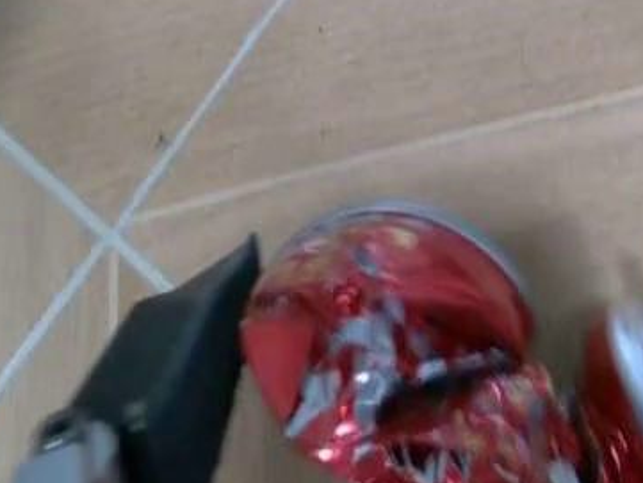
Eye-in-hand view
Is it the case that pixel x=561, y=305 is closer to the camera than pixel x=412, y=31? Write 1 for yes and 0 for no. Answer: 1
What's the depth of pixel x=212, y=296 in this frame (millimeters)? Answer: Approximately 110 mm
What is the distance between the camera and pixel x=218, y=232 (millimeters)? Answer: Approximately 168 mm
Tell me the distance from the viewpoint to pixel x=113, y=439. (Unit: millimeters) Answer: Approximately 83 mm
